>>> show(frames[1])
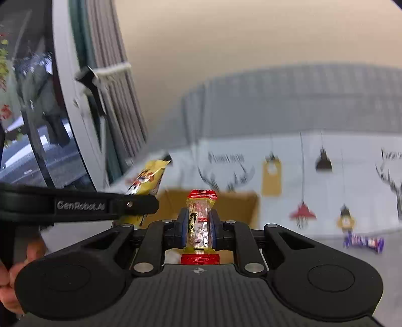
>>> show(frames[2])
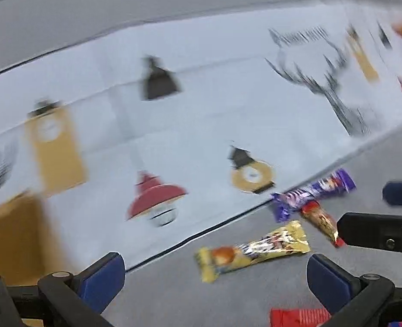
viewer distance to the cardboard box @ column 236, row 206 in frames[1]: 471mm
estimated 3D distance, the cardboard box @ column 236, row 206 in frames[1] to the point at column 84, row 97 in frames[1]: 1053mm
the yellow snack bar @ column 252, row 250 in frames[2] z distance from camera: 337mm
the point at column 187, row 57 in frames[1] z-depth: 812mm
